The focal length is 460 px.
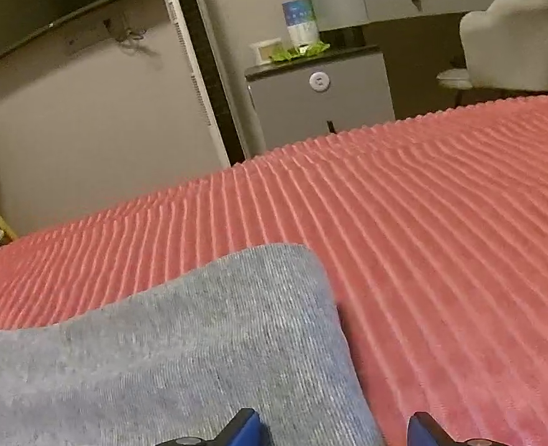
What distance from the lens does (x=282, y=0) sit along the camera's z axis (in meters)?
1.535

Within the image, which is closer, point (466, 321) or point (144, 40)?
point (466, 321)

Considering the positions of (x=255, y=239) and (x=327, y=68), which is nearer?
(x=255, y=239)

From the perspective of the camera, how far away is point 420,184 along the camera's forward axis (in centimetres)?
37.3

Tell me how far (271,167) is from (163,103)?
1385 millimetres

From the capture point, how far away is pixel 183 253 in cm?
38.2

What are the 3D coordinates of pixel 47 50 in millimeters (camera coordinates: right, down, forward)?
(-913, -726, 1646)

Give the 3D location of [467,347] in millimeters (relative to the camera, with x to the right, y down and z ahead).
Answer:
(90, 56, 199)

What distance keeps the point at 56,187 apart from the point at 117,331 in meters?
1.862

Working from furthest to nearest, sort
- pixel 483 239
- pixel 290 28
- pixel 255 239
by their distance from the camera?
pixel 290 28 → pixel 255 239 → pixel 483 239

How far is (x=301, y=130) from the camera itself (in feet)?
4.481

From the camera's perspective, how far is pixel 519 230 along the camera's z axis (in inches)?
10.73

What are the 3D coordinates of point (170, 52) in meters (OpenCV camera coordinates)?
(-0.406, -0.663, 1.695)

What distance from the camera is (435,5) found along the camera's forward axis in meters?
1.216

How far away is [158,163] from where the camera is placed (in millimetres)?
1849

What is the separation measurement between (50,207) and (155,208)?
1.612 metres

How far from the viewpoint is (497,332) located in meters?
0.201

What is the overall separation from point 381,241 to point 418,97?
1.191 meters

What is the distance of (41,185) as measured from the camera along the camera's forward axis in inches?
72.38

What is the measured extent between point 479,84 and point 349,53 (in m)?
0.378

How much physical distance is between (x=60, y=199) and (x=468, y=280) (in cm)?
192.4

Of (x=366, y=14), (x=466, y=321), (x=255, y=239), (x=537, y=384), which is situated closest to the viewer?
(x=537, y=384)

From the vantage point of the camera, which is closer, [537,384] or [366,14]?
[537,384]
